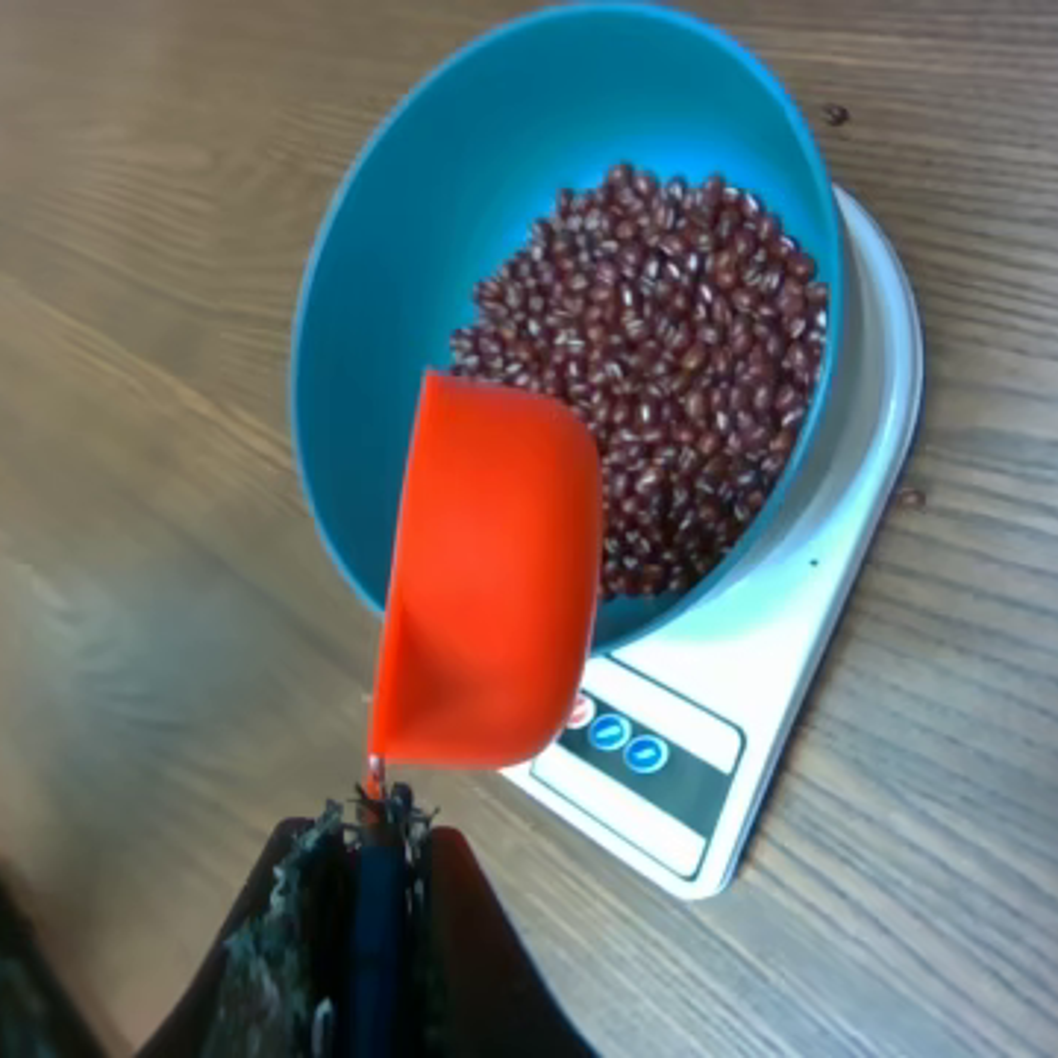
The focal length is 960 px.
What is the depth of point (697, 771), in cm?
28.7
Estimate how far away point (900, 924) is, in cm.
26.5
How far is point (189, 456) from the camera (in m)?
0.511
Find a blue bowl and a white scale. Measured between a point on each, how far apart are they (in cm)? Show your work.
Blue bowl: at (595, 86), depth ≈ 25.9 cm
White scale: at (653, 774), depth ≈ 29.8 cm
Offset across the image ≈ 19.9 cm
Depth offset = 29.8 - 25.9 = 3.9 cm
Straight-line distance = √(offset across the image² + depth offset²) = √(19.9² + 3.9²) = 20.3 cm
